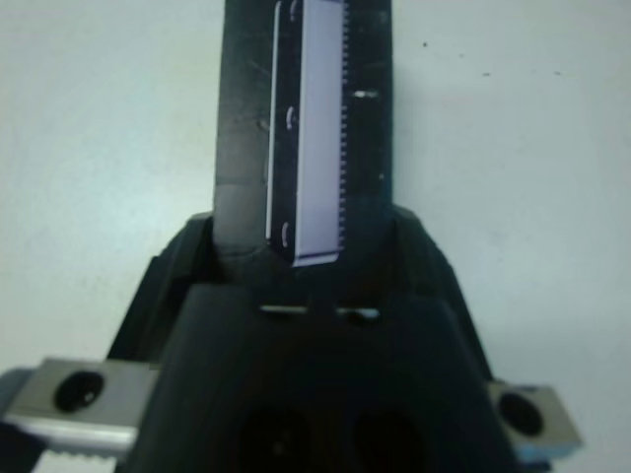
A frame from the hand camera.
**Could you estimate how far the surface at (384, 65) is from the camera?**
I'd say 94 mm.

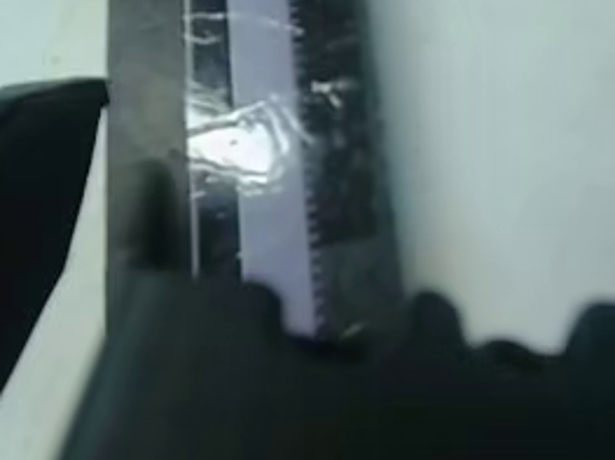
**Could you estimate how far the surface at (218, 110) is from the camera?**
I'd say 137 mm.

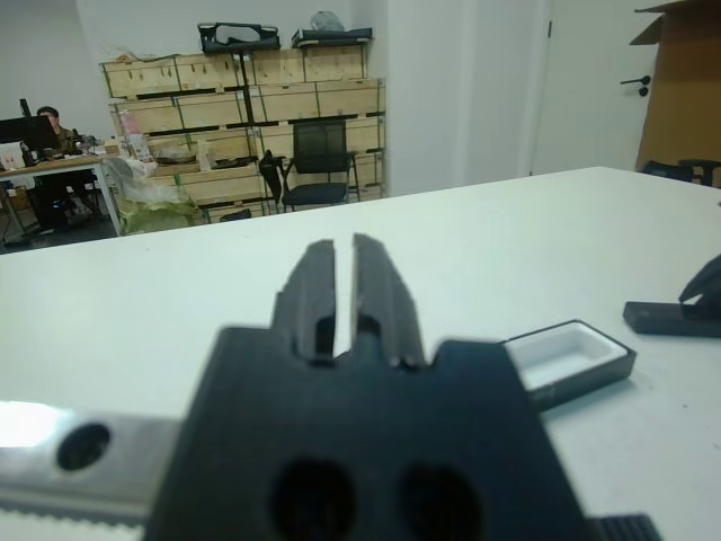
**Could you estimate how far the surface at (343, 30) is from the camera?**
I'd say 2701 mm.

